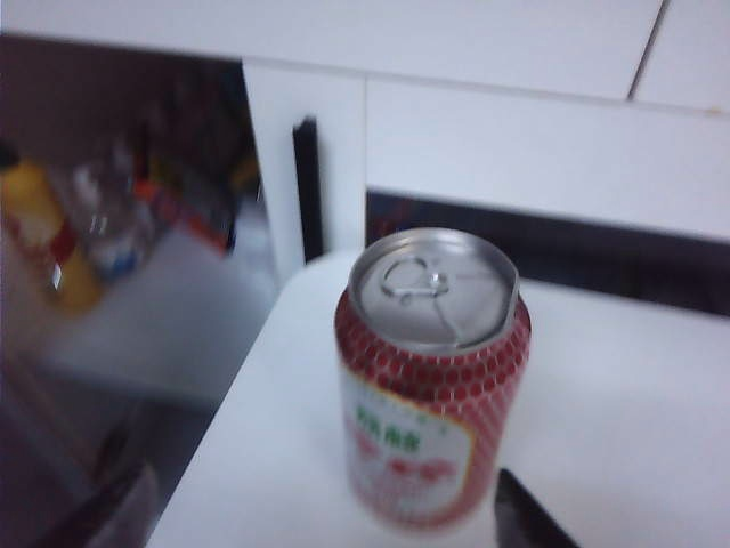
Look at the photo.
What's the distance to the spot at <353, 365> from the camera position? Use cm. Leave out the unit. 16.0
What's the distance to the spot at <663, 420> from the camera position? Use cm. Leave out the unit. 26.8
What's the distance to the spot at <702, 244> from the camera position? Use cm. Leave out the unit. 31.6
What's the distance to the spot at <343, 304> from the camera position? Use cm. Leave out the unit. 16.9
